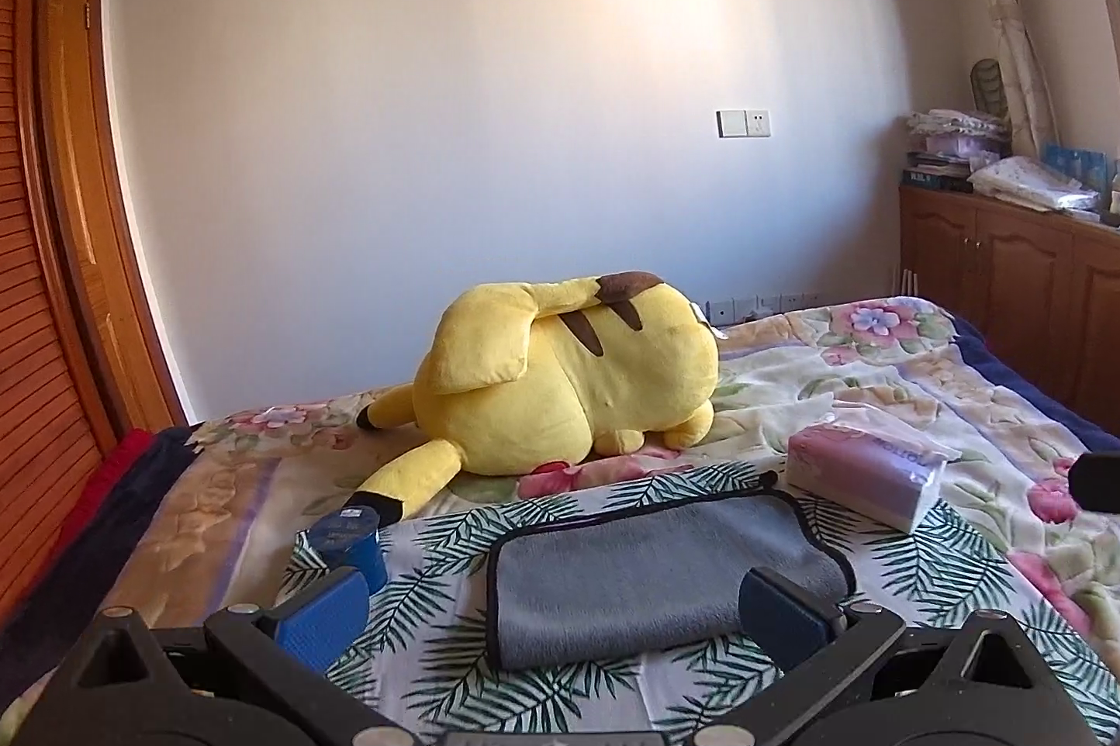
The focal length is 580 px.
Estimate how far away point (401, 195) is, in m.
1.483
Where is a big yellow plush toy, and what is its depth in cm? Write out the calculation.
Position in the image: (533, 375)
Edge pixels: (498, 284), (544, 463)
Apparent span = sqrt((544 - 498)^2 + (463 - 284)^2) = 185 px
Actual span ≈ 21.9 cm
Depth = focal length * actual span / apparent span = 580 * 21.9 / 185 = 68.7 cm
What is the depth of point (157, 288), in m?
1.482
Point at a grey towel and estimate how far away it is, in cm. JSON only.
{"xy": [631, 581], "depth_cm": 46.6}
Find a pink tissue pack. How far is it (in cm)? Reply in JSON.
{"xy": [864, 459], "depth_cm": 49.1}
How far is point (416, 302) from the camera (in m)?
1.634
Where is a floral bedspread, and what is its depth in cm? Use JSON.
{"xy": [270, 470], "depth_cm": 73.1}
